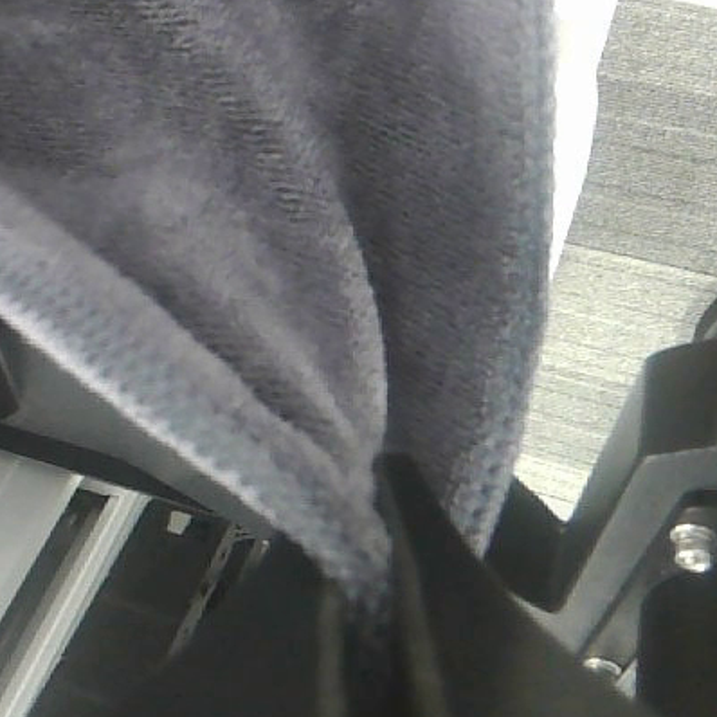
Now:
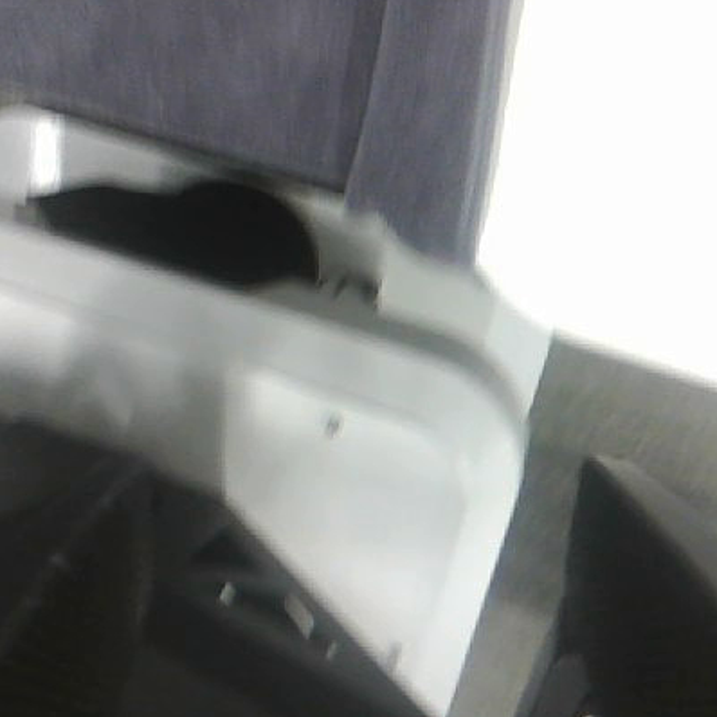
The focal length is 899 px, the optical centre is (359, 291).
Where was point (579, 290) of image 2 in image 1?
out of view
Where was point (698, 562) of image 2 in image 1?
on the gripper
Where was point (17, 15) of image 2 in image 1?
out of view
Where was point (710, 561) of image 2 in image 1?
on the gripper
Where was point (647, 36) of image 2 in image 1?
out of view
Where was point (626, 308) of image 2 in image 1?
out of view
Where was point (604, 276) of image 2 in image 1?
out of view
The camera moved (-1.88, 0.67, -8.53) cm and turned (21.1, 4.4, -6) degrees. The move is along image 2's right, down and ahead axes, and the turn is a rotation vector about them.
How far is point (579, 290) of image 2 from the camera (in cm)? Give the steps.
Same point in image 1: out of view, so can't triangulate
Estimated depth ≈ 23.9 cm
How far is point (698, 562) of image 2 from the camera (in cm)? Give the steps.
Same point in image 1: it moves with the camera, so can't triangulate
Estimated depth ≈ 9.0 cm
